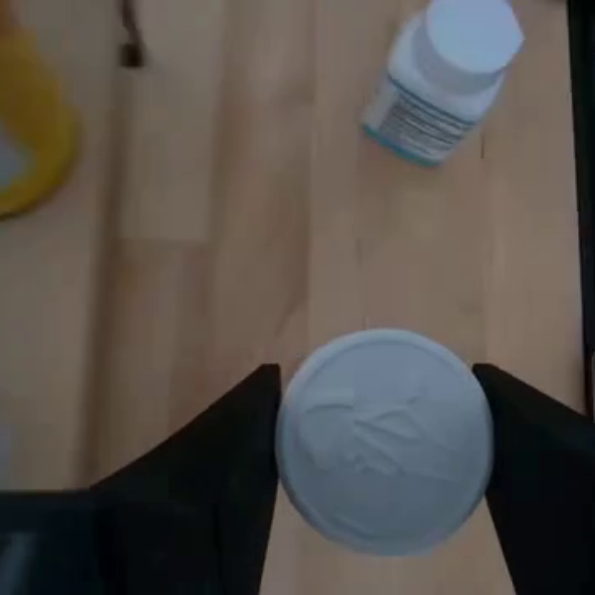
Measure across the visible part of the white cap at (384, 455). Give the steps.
Real size ≈ 3.8 cm
Edges: (384, 329), (384, 554)
Apparent size = 554 − 329 = 225 px
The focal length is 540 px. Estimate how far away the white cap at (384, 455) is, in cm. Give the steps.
Distance from the camera = focal length × real size / apparent size = 540 × 3.8 / 225 = 9.1 cm
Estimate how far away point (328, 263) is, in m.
0.267
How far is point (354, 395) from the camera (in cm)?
9.0
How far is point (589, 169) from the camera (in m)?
0.299
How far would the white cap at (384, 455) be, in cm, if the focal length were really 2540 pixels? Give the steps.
Distance from the camera = focal length × real size / apparent size = 2540 × 3.8 / 225 = 42.9 cm
